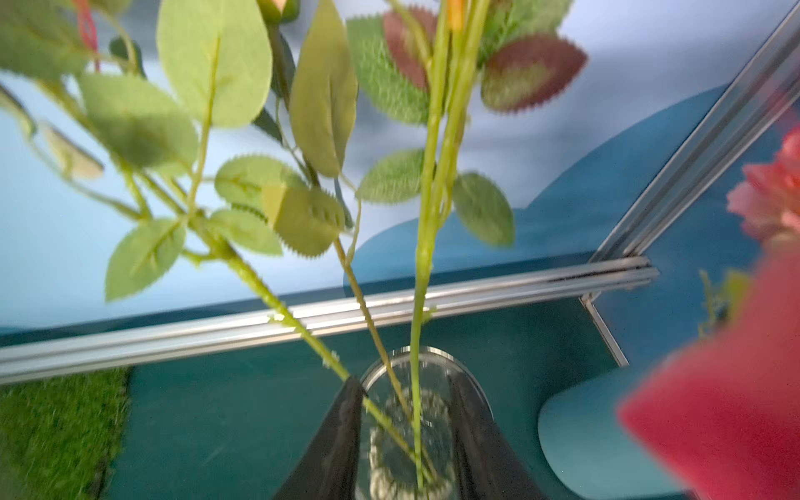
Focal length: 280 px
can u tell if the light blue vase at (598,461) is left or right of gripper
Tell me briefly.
Relative to my fingers, the light blue vase at (598,461) is on my right.
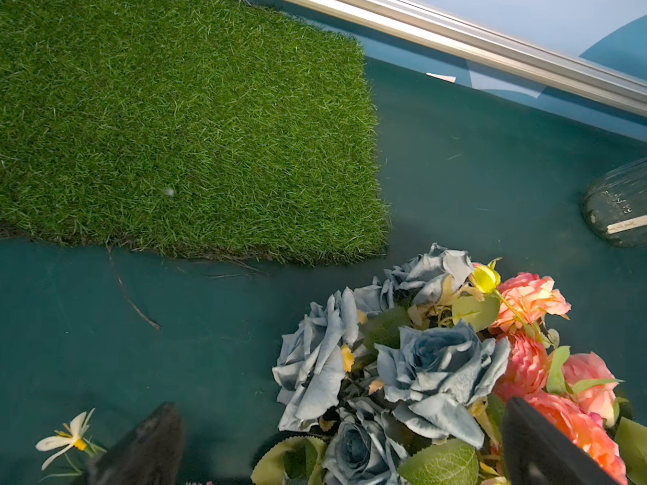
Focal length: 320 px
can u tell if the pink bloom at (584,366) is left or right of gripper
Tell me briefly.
Relative to my fingers, the pink bloom at (584,366) is on my right.
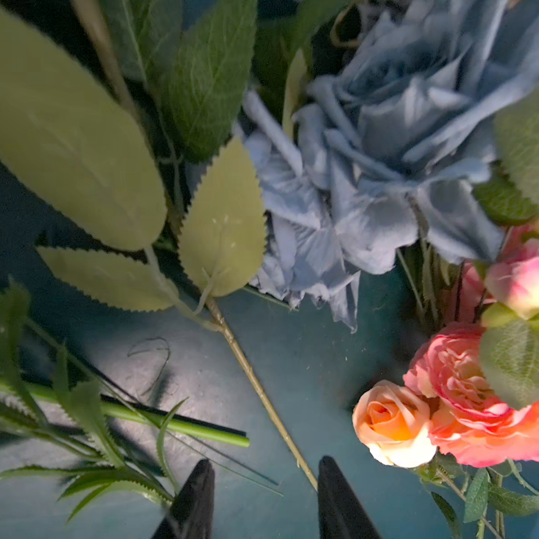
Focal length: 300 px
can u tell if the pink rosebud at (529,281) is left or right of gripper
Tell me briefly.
Relative to my fingers, the pink rosebud at (529,281) is on my right.
